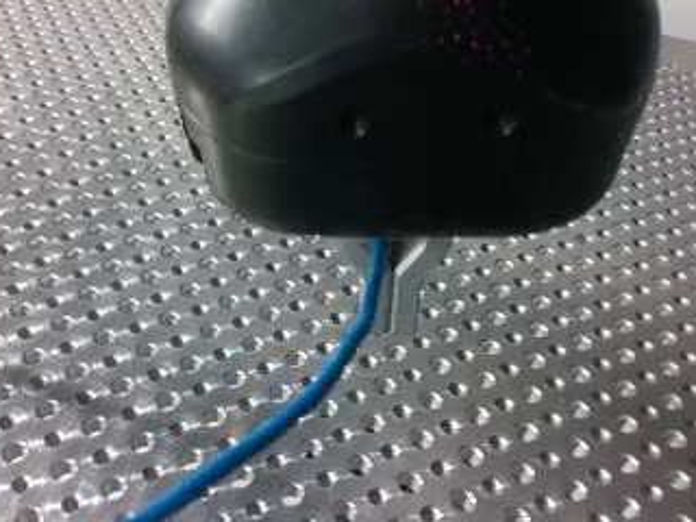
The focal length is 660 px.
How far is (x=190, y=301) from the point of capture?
11.99 inches

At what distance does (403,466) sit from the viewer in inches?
10.00

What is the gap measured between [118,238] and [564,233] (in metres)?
0.24

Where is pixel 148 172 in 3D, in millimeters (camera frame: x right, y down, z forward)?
(-112, -50, 373)

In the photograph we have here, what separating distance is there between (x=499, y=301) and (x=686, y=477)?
0.359ft

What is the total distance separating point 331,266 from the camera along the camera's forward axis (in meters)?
0.33

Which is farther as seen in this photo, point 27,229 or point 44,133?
point 44,133

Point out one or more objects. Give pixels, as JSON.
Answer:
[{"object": "cable", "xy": [305, 396]}]

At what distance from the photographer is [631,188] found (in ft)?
1.38

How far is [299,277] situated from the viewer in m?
0.33

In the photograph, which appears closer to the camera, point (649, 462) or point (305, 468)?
point (305, 468)

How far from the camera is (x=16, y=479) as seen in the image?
232mm

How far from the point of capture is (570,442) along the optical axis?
10.78 inches

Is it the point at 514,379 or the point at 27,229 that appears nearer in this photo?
the point at 514,379

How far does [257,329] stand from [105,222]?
10.6cm

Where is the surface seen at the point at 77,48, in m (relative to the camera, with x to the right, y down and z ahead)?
(-0.192, -0.150, 0.470)

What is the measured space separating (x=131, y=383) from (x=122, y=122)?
20.1 cm

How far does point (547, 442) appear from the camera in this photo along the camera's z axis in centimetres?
27.0
